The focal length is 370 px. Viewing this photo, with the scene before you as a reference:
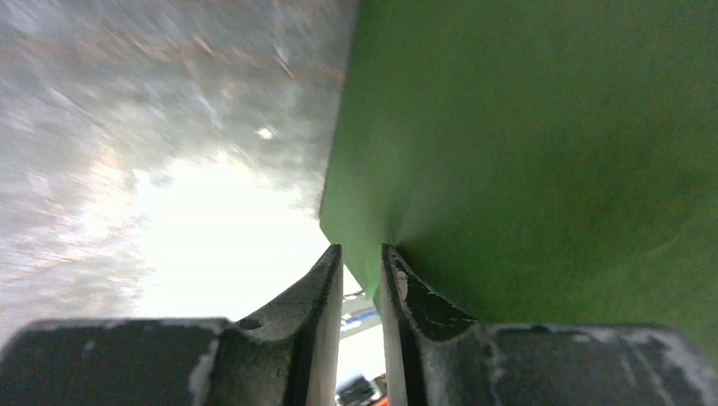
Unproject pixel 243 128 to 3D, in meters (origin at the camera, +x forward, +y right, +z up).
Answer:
(0.135, -0.045, 0.028)

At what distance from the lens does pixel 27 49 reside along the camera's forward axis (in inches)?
3.32

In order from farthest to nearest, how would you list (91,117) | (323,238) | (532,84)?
(323,238) > (91,117) > (532,84)

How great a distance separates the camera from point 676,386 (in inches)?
1.17

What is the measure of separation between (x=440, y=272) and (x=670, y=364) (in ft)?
0.329

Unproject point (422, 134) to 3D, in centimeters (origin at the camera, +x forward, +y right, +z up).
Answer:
(11.5, 1.8, 2.2)

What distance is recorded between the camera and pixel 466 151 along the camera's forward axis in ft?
0.339

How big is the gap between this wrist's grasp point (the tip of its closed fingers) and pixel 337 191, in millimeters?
41

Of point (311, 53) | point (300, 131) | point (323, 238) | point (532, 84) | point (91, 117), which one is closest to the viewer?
point (532, 84)

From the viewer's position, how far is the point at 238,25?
10.6 cm

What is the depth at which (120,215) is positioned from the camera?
0.441 feet

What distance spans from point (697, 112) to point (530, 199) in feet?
0.118

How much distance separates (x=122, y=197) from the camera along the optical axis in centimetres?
12.9

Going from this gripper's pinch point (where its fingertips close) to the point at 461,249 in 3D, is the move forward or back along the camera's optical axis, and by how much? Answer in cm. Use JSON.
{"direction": "back", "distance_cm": 3.2}

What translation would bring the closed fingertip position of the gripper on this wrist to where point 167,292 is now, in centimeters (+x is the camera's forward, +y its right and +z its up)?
(3.8, -10.0, -2.7)

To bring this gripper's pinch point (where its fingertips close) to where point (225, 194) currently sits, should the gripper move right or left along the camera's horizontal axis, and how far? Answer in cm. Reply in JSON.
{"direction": "left", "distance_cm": 5.8}

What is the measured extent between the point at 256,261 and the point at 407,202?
0.117 m

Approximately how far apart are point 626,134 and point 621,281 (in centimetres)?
3.3

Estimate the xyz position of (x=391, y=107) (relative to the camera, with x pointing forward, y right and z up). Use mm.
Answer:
(124, 9, 33)

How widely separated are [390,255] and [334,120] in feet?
0.221

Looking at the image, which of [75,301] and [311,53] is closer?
[311,53]

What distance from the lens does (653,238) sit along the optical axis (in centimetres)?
7.4

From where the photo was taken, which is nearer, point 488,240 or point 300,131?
point 488,240

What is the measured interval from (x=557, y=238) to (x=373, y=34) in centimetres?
8.5

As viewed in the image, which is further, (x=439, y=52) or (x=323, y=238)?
(x=323, y=238)

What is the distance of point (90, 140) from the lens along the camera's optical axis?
108 millimetres

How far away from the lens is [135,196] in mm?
132
